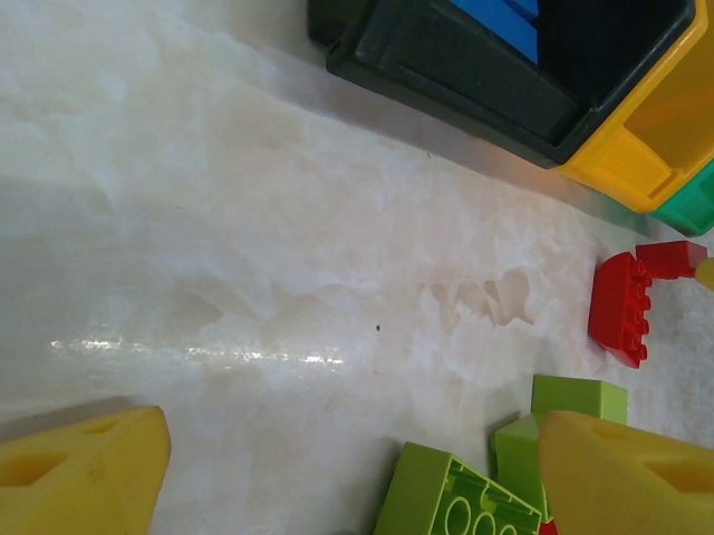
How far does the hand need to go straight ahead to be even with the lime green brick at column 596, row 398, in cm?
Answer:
7.8
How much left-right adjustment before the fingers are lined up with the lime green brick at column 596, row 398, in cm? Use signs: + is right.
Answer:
10.6
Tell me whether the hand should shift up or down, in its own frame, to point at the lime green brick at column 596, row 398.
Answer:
down
